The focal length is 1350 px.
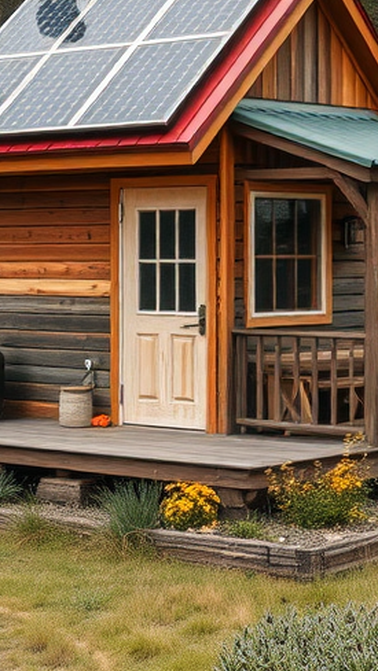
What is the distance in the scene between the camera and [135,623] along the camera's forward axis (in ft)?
26.5

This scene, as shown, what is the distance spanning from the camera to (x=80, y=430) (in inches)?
494

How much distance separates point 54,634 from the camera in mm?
7918

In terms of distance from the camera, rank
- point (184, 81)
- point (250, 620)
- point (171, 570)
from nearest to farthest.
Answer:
1. point (250, 620)
2. point (171, 570)
3. point (184, 81)

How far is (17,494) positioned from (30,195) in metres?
3.19

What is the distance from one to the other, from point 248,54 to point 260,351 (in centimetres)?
262

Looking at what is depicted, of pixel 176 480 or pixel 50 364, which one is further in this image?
pixel 50 364

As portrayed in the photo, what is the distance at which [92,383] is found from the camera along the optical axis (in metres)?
13.0

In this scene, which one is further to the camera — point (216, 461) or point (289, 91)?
point (289, 91)

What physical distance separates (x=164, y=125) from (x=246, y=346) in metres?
2.09

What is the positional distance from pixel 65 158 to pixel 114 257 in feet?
3.81

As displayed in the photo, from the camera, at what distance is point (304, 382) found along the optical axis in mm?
12106

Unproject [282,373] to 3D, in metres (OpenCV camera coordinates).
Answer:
(0.83, 0.34, 12.15)

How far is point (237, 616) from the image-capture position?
811 cm

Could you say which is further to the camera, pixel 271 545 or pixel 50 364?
pixel 50 364

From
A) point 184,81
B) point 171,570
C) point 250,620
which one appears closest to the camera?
point 250,620

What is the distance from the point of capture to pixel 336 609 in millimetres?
6785

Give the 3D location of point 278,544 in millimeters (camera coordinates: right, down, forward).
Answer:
(611, 1424, 9422)

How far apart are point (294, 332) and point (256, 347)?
1.70ft

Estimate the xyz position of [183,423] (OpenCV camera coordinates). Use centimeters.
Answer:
(-5, 79, 1237)

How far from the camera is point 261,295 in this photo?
487 inches

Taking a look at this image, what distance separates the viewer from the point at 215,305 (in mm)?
11930

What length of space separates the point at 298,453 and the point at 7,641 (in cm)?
356
